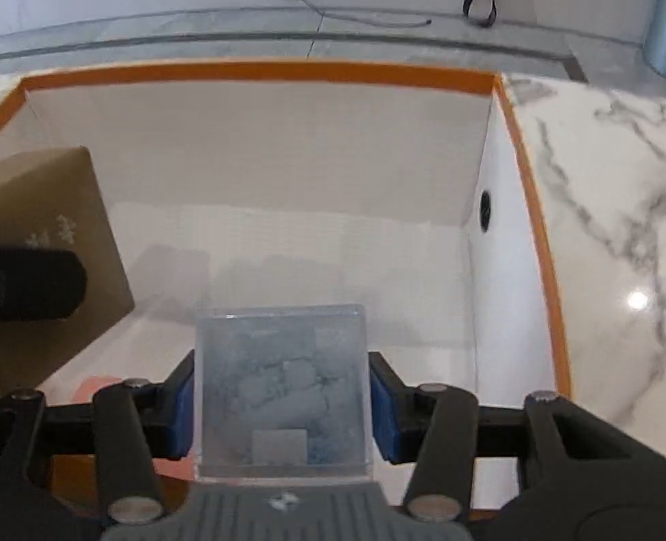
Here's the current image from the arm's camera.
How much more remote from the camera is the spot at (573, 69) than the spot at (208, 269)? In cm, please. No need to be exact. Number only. 95
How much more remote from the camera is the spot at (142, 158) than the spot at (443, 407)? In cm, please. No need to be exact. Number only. 22
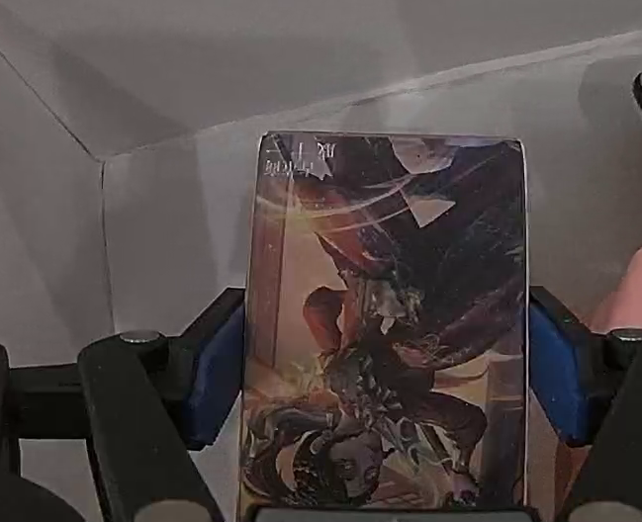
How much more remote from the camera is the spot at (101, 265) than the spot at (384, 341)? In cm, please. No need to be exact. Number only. 8
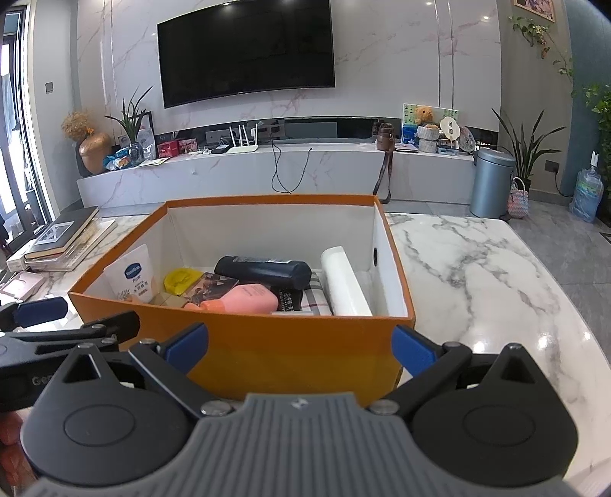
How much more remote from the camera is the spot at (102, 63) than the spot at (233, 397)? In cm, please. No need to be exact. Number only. 128
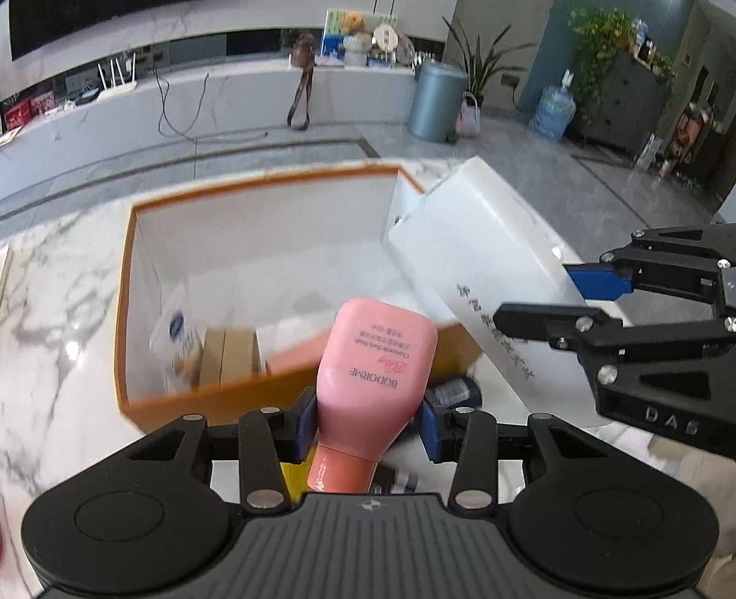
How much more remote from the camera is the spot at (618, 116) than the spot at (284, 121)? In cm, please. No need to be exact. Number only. 59
